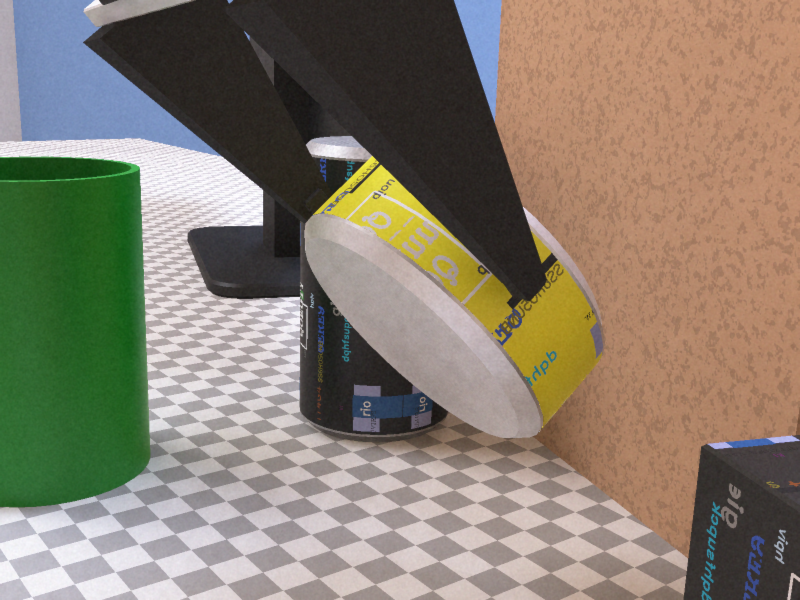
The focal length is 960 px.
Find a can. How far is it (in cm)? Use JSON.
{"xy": [453, 307], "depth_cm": 22.2}
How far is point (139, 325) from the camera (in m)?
0.35
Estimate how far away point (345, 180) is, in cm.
37.2
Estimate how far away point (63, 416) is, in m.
0.33
